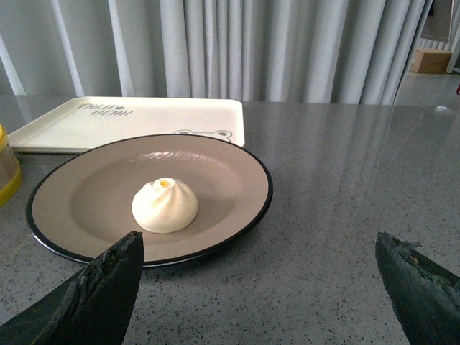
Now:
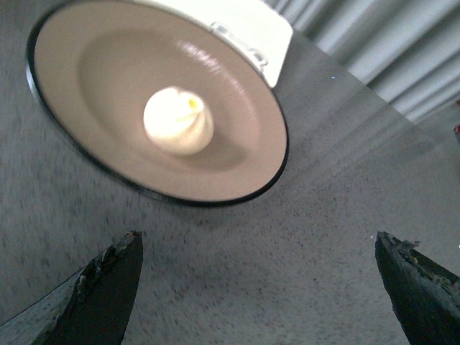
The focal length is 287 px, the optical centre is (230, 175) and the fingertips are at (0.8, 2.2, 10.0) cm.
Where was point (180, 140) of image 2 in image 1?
[168, 216]
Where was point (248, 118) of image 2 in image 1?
[226, 175]
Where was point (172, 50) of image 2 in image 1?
[143, 163]
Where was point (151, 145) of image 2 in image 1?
[151, 234]
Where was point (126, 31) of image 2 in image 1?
[101, 169]
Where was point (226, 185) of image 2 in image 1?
[223, 230]
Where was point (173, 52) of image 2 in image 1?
[144, 164]
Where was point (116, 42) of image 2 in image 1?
[97, 178]
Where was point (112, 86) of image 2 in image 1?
[103, 210]
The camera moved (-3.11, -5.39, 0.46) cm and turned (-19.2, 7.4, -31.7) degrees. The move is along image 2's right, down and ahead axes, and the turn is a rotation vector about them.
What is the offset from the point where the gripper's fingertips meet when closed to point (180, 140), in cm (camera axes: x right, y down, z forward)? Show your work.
Same point in image 1: (168, 216)
Lens distortion: small
With the camera's turn undone = (168, 216) rotated by (19.2, -7.4, 31.7) degrees = (141, 71)
Disparity in y = 71 − 140 = -69 px
Pixels from centre = 71 − 175 = -104 px
Depth = (focal length × move down − pixels from centre × move ahead) / disparity = (287 × (-5.39) − (-104) × 0.46) / (-69) = (-1546.93 − (-47.84)) / (-69) = -1499.09 / (-69) = 21.7 cm
Right of the camera = (x − centre x) × depth / focal length = (180 − 230) × 21.7 / 287 = -3.8 cm
Down from the camera = (y − centre y) × depth / focal length = (140 − 175) × 21.7 / 287 = -2.6 cm
From the fingertips = (right, down, depth) − fingertips = (-3.8, -2.6, 21.7) − (0.8, 2.2, 10.0) = (-4.6, -4.8, 11.7) cm
If I closed now, would that point be between the fingertips? no
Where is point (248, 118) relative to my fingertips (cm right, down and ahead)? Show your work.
Same point in image 1: (226, 175)
Lens distortion: small
With the camera's turn undone = (226, 175) rotated by (19.2, -7.4, 31.7) degrees = (217, 67)
Disparity in y = 67 − 118 = -51 px
Pixels from centre = 67 − 175 = -108 px
Depth = (focal length × move down − pixels from centre × move ahead) / disparity = (287 × (-5.39) − (-108) × 0.46) / (-51) = (-1546.93 − (-49.68)) / (-51) = -1497.25 / (-51) = 29.4 cm
Right of the camera = (x − centre x) × depth / focal length = (248 − 230) × 29.4 / 287 = 1.8 cm
Down from the camera = (y − centre y) × depth / focal length = (118 − 175) × 29.4 / 287 = -5.8 cm
From the fingertips = (right, down, depth) − fingertips = (1.8, -5.8, 29.4) − (0.8, 2.2, 10.0) = (1.0, -8.0, 19.4) cm
If I closed now, would that point be between the fingertips? no
